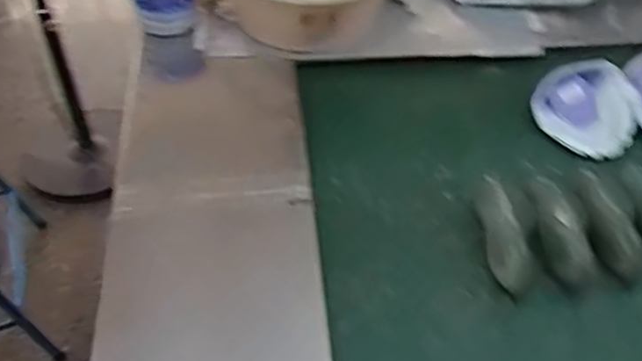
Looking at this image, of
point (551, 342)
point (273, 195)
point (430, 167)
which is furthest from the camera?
point (430, 167)

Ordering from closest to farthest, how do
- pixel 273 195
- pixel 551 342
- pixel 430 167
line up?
pixel 551 342 < pixel 273 195 < pixel 430 167

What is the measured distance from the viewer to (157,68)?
1137 mm

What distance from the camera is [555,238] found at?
2.709 feet

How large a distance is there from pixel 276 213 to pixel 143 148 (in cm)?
21.1

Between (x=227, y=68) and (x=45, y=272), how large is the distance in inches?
35.11

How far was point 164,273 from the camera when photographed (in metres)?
0.78

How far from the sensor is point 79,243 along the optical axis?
1.81m

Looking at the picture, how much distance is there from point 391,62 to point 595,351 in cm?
58.5

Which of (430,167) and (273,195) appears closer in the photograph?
(273,195)

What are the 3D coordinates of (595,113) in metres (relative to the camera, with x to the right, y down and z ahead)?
(0.433, -0.104, 1.008)

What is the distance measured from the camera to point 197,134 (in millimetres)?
944

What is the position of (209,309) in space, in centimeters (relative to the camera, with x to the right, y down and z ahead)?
(-11.6, 13.7, 75.9)

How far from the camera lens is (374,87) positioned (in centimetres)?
109.9

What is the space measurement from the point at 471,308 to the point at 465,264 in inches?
2.57

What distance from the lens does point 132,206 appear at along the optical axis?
2.867 feet

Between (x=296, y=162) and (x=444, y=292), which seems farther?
(x=296, y=162)

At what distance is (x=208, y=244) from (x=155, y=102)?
0.896ft

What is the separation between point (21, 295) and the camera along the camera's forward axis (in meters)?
1.61

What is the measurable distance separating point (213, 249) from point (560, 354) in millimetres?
420

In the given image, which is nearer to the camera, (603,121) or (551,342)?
(551,342)

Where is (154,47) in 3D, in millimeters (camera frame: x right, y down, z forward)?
(-277, -226, 1157)

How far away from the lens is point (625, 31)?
1213 millimetres
